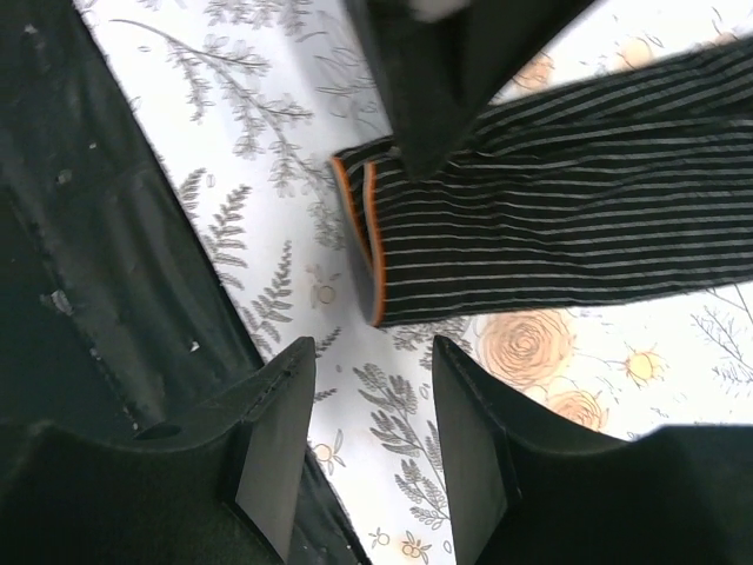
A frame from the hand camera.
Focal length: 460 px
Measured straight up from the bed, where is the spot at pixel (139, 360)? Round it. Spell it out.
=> zero centimetres
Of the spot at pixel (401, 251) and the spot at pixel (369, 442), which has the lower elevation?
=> the spot at pixel (369, 442)
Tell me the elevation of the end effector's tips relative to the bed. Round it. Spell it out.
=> five centimetres
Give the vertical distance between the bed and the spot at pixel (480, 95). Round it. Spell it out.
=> five centimetres
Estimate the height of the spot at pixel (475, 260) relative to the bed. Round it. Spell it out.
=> two centimetres
